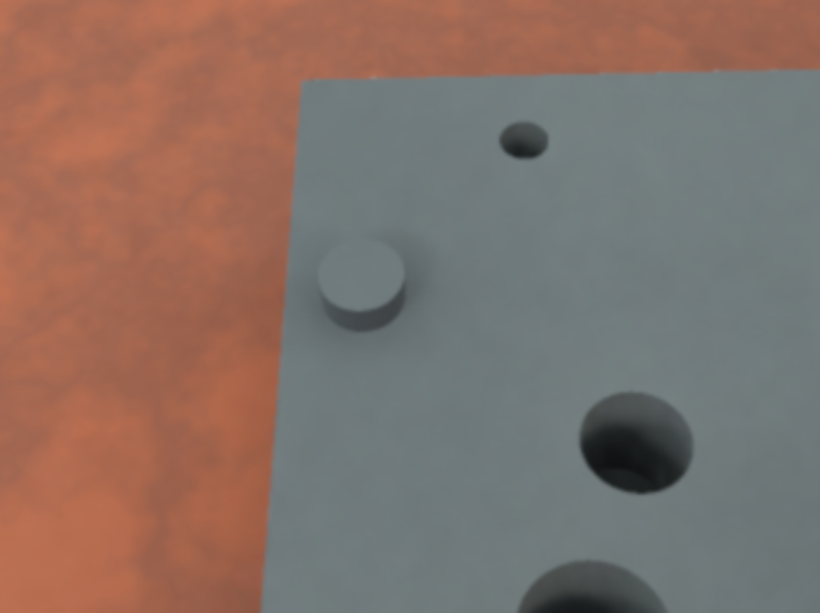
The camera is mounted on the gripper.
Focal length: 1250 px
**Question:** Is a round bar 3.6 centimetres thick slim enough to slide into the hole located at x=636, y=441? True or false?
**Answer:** False

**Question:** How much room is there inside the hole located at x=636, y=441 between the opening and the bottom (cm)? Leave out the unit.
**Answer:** 2.9

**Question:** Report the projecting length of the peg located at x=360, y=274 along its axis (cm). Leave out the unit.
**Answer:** 0.7

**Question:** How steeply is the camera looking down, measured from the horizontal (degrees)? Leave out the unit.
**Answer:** 57

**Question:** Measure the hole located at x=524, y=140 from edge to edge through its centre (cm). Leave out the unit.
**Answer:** 0.9

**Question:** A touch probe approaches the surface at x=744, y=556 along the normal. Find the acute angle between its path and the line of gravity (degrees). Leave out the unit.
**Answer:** 0

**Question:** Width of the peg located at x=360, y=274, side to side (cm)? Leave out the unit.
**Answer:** 1.5

